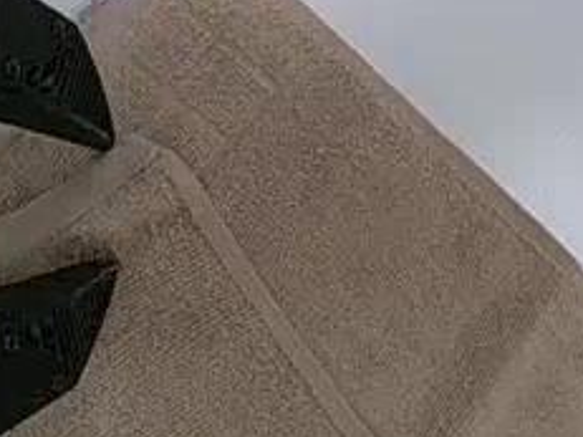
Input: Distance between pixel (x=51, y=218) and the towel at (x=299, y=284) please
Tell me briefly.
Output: roughly 9.6 cm
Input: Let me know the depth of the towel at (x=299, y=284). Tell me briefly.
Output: 22.1 cm or so.
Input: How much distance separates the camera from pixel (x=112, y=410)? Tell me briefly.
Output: The depth is 20.2 cm.
